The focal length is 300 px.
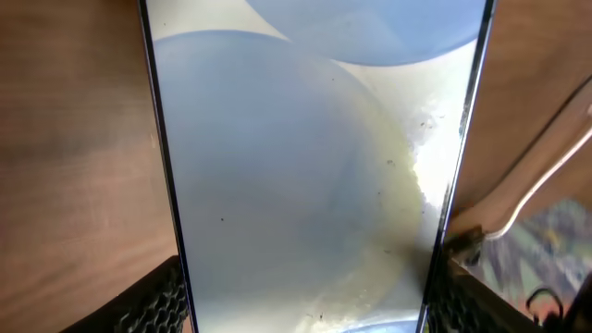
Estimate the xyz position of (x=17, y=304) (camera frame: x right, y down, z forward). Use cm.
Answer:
(-18.1, 8.9, 19.3)

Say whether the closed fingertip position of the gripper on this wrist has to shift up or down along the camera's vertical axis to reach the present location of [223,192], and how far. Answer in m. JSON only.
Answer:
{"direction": "up", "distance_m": 0.027}

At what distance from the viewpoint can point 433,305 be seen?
0.078 meters

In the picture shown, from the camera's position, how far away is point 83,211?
0.173 m

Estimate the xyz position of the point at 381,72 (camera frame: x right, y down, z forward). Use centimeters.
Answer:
(1.9, -2.2, 6.9)

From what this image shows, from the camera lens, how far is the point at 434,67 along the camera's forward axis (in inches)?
2.68

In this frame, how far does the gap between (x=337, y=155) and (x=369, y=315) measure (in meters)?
0.053

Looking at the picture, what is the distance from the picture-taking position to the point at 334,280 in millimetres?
90

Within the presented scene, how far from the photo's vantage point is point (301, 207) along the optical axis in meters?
0.082

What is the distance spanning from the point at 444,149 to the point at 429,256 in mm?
32

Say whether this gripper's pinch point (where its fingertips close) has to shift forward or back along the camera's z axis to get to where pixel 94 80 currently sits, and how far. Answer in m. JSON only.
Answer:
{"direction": "forward", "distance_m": 0.039}

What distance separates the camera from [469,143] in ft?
1.085

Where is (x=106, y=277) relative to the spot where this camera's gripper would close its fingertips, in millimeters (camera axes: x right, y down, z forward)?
(-136, 46, 119)

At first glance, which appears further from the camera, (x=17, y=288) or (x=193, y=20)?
(x=17, y=288)

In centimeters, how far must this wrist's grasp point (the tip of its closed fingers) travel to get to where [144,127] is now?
11.5

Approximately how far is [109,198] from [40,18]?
0.098 meters

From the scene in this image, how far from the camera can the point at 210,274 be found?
0.087m

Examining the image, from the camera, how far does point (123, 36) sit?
0.423 feet

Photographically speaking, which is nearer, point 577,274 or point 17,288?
point 17,288

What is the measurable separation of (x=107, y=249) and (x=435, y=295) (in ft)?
0.665

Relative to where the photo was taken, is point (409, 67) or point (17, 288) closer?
point (409, 67)

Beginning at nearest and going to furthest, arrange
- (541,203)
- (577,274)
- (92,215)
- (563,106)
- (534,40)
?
(92,215) → (534,40) → (563,106) → (541,203) → (577,274)

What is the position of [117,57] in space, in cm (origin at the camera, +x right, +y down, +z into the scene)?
(-8.0, -4.9, 13.3)

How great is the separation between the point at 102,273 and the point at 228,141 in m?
0.197

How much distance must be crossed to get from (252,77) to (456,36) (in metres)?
0.046

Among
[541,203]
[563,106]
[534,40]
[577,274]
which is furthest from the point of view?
[577,274]

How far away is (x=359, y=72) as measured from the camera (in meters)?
0.069
